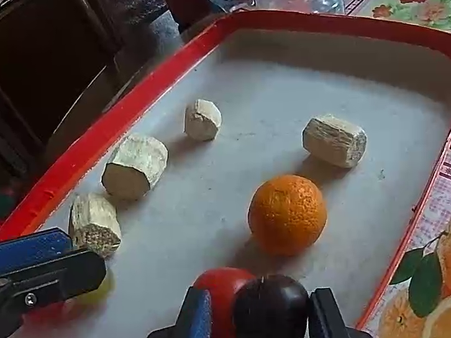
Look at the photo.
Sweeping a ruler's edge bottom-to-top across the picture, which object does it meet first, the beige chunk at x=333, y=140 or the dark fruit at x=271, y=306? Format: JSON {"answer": "the dark fruit"}
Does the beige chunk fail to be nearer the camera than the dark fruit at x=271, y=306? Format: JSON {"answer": "yes"}
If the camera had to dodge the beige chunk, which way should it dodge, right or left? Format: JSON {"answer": "left"}
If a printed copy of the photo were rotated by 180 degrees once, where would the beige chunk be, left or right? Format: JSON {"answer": "left"}
